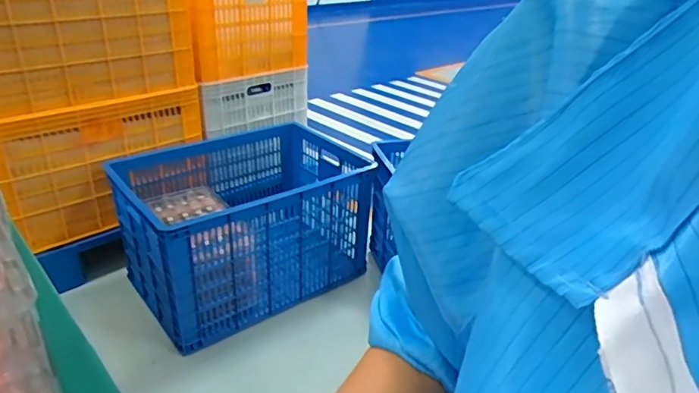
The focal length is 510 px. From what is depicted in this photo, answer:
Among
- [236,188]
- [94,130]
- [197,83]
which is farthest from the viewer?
[236,188]

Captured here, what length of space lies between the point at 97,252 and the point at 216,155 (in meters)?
0.437

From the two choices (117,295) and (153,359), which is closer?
(153,359)

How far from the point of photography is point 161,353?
1.271 meters

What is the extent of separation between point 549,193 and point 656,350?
6.2cm

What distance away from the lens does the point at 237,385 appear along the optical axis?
4.304 feet

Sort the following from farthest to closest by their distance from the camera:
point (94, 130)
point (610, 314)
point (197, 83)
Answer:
1. point (197, 83)
2. point (94, 130)
3. point (610, 314)

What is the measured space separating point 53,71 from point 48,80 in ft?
0.082

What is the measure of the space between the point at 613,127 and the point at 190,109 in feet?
4.861

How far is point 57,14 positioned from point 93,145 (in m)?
0.337

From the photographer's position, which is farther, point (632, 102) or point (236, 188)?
point (236, 188)

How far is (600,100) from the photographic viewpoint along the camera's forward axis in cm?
16.3

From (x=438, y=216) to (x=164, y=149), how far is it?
1323 mm

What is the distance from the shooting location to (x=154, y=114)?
1.431 metres

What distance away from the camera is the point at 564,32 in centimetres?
18.0

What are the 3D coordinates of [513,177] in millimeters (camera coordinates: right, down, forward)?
(56, -7, 174)

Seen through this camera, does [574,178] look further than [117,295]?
No

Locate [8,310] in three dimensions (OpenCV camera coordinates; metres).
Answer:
(-0.165, 0.055, 0.247)

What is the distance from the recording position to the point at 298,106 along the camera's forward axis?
181.1 cm

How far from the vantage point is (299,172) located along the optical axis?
1810mm

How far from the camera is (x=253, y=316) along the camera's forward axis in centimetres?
139.1

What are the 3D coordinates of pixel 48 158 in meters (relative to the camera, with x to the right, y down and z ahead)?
(-0.742, -0.092, 1.259)

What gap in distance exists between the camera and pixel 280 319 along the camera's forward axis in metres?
1.434
